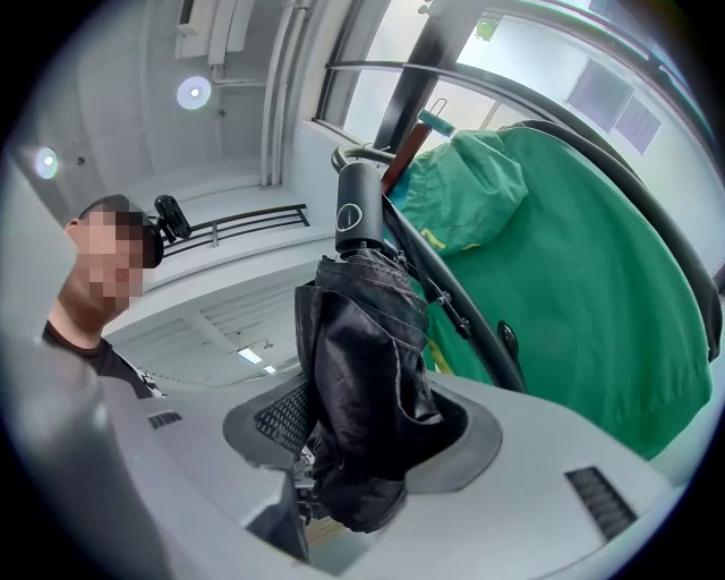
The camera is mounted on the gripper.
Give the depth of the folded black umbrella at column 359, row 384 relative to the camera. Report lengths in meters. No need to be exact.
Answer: It's about 0.08 m away.
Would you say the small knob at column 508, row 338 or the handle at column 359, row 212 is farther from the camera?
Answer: The small knob is the more distant one.
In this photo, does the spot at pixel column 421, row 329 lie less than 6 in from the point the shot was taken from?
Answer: Yep.
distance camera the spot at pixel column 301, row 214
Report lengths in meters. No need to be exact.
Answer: I'd say 2.60 m.
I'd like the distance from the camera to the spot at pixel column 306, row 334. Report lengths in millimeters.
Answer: The depth is 87 mm.
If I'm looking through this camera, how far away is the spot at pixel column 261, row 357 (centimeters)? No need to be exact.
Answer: Depth: 367 cm.
